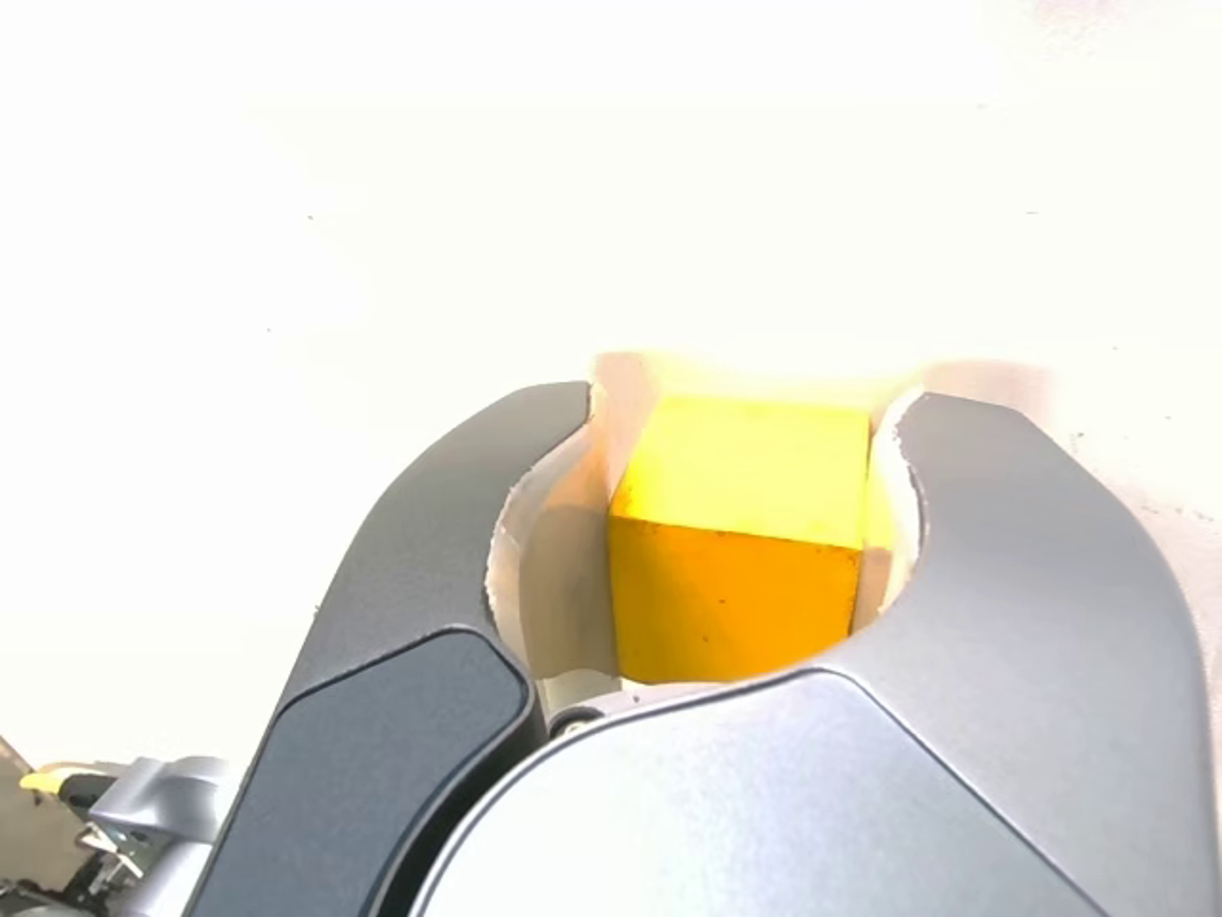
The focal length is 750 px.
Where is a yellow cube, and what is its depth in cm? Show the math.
Pixel: (736, 520)
Opposite edges: (607, 536), (860, 551)
Apparent size = √((860 − 607)² + (551 − 536)²) = 253 px
Real size ≈ 3.8 cm
Depth = focal length × real size / apparent size = 750 × 3.8 / 253 = 11.3 cm
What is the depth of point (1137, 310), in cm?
11.5
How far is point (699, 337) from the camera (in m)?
0.14
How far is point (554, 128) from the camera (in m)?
0.13
